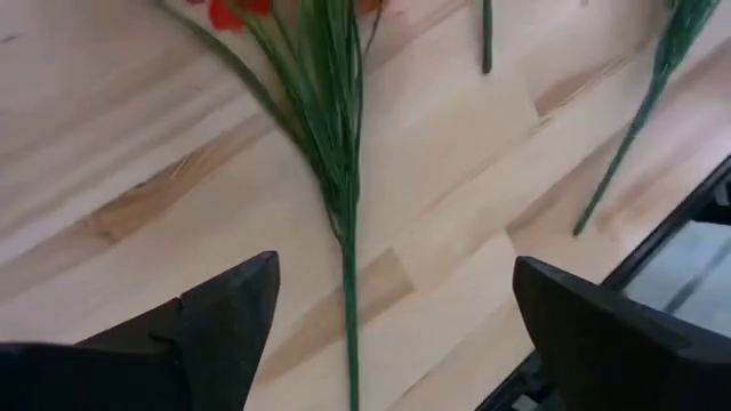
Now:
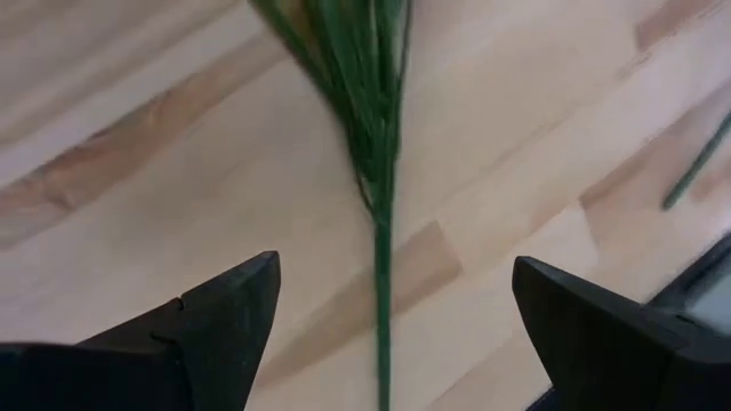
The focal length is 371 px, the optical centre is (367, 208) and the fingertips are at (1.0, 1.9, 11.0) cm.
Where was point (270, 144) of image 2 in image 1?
[263, 191]
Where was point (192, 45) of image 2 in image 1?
[210, 121]
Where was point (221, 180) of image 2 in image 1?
[227, 219]
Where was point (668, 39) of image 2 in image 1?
[561, 108]
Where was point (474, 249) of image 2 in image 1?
[423, 269]
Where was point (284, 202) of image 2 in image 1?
[274, 235]
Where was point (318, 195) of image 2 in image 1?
[299, 230]
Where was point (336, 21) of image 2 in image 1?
[312, 104]
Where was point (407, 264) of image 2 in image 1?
[369, 282]
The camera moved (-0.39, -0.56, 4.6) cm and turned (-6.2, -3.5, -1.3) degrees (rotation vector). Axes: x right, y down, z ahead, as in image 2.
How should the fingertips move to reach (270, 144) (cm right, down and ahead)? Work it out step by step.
Match in image 1: (263, 191)
Lens distortion: small
With the camera's turn undone = (263, 191) rotated by (6.2, 3.5, 1.3) degrees = (287, 149)
Parallax in x = 287 - 270 = 17 px
Pixels from centre = 287 - 367 = -80 px
Depth = (focal length * move right - pixels from centre * move ahead) / parallax = (371 * (-0.39) - (-80) * 4.6) / 17 = (-144.69 - (-368)) / 17 = 223.31 / 17 = 13.1 cm
Right of the camera = (x - centre x) * depth / focal length = (270 - 367) * 13.1 / 371 = -3.4 cm
Down from the camera = (y - centre y) * depth / focal length = (144 - 208) * 13.1 / 371 = -2.3 cm
Offset = (right, down, depth) - fingertips = (-3.4, -2.3, 13.1) - (1.0, 1.9, 11.0) = (-4.4, -4.2, 2.1) cm
Would the fingertips close on that exact spot? no
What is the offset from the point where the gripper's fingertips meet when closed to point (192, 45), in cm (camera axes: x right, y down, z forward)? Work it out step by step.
Match in image 1: (210, 121)
Lens distortion: small
With the camera's turn undone = (210, 121) rotated by (6.2, 3.5, 1.3) degrees = (234, 77)
Parallax in x = 234 - 192 = 42 px
Pixels from centre = 234 - 367 = -133 px
Depth = (focal length * move right - pixels from centre * move ahead) / parallax = (371 * (-0.39) - (-133) * 4.6) / 42 = (-144.69 - (-611.8)) / 42 = 467.11 / 42 = 11.1 cm
Right of the camera = (x - centre x) * depth / focal length = (192 - 367) * 11.1 / 371 = -5.2 cm
Down from the camera = (y - centre y) * depth / focal length = (45 - 208) * 11.1 / 371 = -4.9 cm
Offset = (right, down, depth) - fingertips = (-5.2, -4.9, 11.1) - (1.0, 1.9, 11.0) = (-6.2, -6.8, 0.1) cm
Would the fingertips close on that exact spot? no
